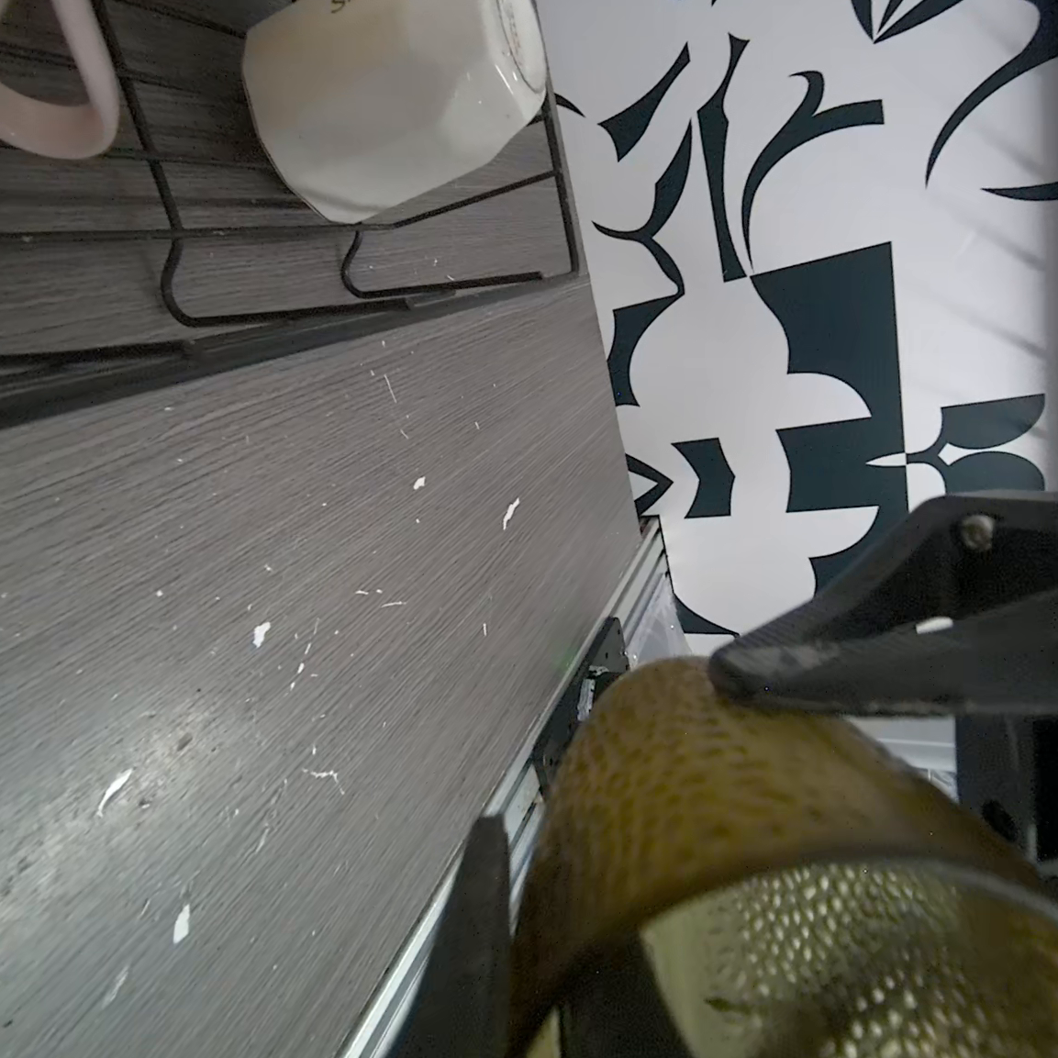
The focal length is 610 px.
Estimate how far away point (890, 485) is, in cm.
68.5
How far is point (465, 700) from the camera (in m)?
0.413
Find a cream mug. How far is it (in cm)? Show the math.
Location: (395, 71)
Edges: (249, 100), (542, 100)
Span in pixels = 542 − 249 = 293 px
True span ≈ 12.2 cm
Depth = focal length × true span / span in pixels = 610 × 12.2 / 293 = 25.4 cm
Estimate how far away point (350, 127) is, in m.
0.250
